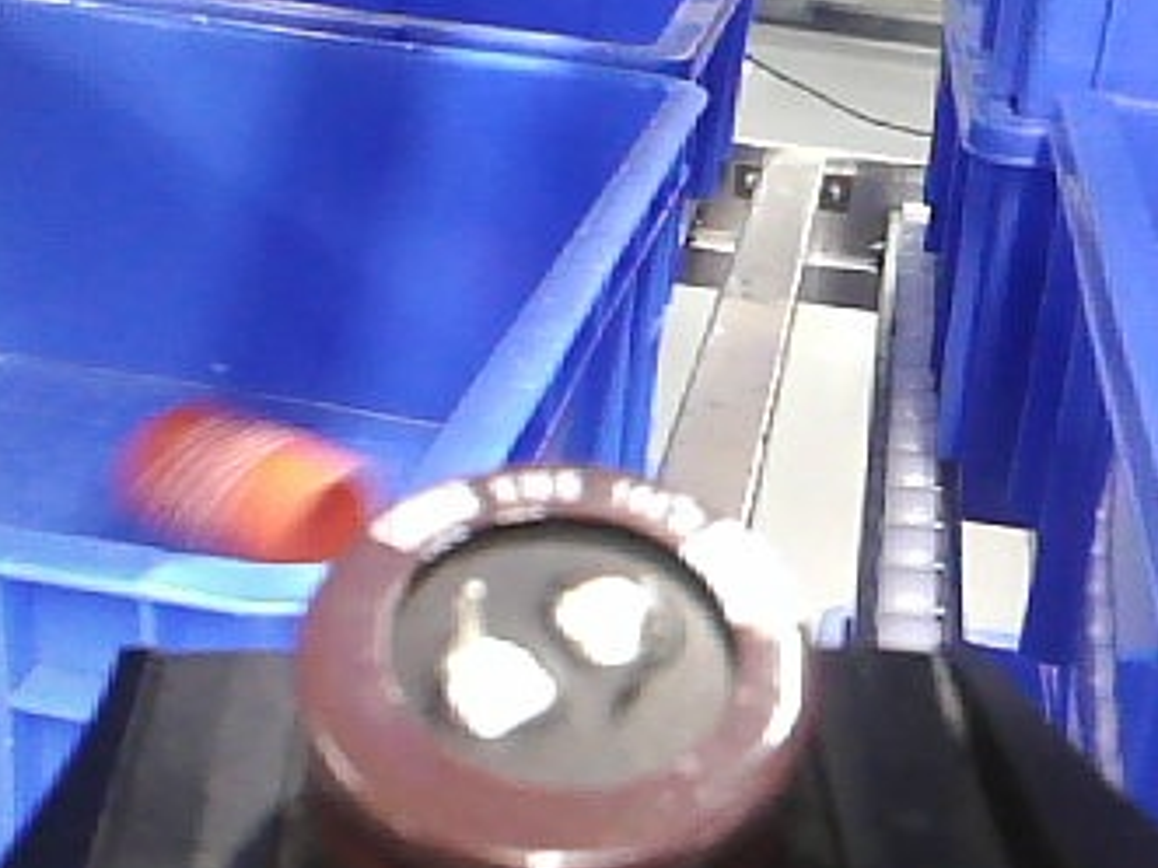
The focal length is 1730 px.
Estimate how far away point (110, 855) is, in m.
0.089
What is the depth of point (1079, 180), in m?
0.528
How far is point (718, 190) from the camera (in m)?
1.165
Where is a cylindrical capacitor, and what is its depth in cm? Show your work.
Pixel: (551, 666)
Edges: (316, 834), (778, 834)
Size in the image = 778 - 316 = 462 px
Physical size: about 2.4 cm
Distance = focal length * physical size / size in the image = 1730 * 2.4 / 462 = 9.0 cm
